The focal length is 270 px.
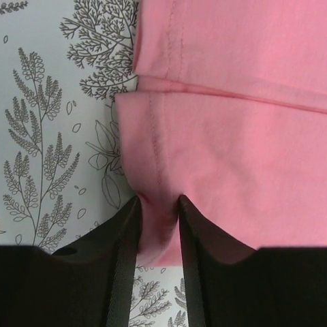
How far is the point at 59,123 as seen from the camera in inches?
5.24

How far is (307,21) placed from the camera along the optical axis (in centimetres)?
14.2

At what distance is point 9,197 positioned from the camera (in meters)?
0.138

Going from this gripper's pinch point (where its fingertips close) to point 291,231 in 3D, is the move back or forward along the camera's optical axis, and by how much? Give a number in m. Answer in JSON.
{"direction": "forward", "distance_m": 0.028}

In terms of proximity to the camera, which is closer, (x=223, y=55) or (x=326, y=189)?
(x=223, y=55)

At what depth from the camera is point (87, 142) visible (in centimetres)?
13.8

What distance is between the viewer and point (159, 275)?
17.0 centimetres

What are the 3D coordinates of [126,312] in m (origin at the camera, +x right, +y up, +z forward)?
(-0.013, -0.052, 0.091)

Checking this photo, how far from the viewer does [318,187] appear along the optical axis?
6.77 inches

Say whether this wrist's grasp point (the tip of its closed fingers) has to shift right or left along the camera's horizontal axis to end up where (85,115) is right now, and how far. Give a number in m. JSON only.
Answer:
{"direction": "left", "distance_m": 0.037}

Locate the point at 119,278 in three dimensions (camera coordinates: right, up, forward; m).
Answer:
(-0.013, -0.033, 0.077)

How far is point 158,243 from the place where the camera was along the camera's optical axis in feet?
0.501

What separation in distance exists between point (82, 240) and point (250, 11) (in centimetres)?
13.3

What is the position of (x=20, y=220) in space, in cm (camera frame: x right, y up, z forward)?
(-7.7, -3.1, 14.3)

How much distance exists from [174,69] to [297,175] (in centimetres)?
10.0

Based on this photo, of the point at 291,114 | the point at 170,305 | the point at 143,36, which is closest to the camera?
the point at 143,36

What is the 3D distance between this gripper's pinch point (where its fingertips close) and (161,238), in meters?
0.022

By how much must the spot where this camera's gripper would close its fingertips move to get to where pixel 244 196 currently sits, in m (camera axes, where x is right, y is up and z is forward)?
(0.051, 0.001, 0.013)

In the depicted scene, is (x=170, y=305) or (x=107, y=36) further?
(x=170, y=305)

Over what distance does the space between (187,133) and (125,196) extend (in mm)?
49

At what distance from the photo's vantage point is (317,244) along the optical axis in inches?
7.30

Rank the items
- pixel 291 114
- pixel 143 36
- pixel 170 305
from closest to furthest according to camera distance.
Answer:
pixel 143 36
pixel 291 114
pixel 170 305

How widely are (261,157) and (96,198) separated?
98 millimetres

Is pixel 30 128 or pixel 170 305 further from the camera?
pixel 170 305

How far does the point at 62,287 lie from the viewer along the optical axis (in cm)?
4.3

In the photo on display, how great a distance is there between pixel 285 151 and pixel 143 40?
0.102 meters
